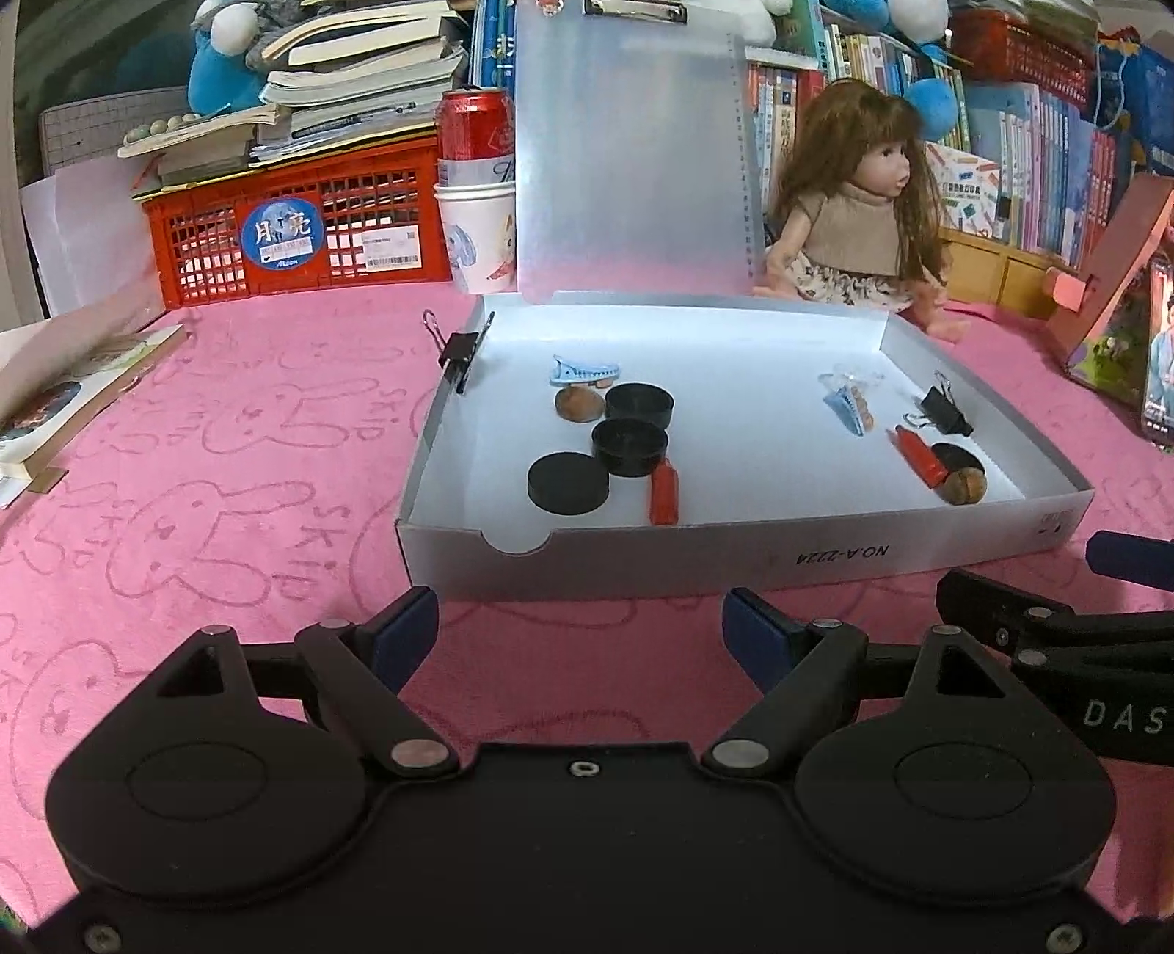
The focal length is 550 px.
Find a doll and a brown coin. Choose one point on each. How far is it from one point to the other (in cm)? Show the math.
Doll: pixel (858, 207), depth ~ 41.3 cm
Brown coin: pixel (577, 402), depth ~ 26.5 cm
Difference in the image plane ~ 32.3 cm
Depth difference = 41.3 - 26.5 = 14.8 cm
Straight-line distance = sqrt(difference in the image plane**2 + depth difference**2) = sqrt(32.3**2 + 14.8**2) = 35.5 cm
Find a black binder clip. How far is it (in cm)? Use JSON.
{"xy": [939, 409], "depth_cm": 27.8}
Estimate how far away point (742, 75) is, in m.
0.417
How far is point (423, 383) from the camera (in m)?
0.311
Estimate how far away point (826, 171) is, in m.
0.402
